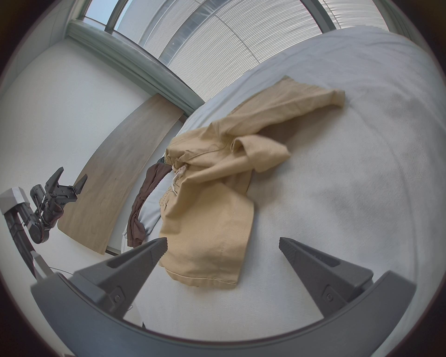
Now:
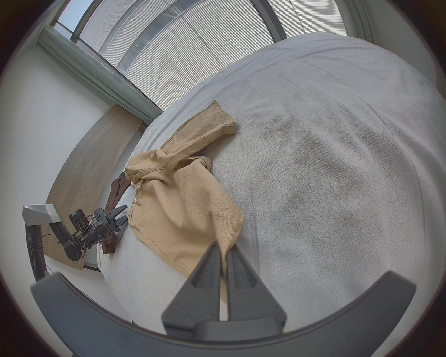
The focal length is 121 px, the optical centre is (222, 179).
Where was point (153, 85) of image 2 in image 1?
[196, 75]
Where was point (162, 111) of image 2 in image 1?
[204, 102]
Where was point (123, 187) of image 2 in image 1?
[160, 174]
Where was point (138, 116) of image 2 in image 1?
[179, 106]
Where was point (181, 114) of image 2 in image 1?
[234, 97]
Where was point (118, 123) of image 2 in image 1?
[159, 111]
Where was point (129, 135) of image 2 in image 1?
[170, 124]
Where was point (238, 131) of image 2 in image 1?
[349, 104]
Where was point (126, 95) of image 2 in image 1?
[168, 84]
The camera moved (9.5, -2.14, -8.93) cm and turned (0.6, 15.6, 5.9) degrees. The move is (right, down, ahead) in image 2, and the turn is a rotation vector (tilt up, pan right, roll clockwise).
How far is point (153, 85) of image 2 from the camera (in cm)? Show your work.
Match in image 1: (196, 75)
Lens distortion: too large to triangulate
Estimated depth ≈ 90.6 cm
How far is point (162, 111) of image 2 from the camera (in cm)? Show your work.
Match in image 1: (204, 102)
Lens distortion: too large to triangulate
Estimated depth ≈ 112.1 cm
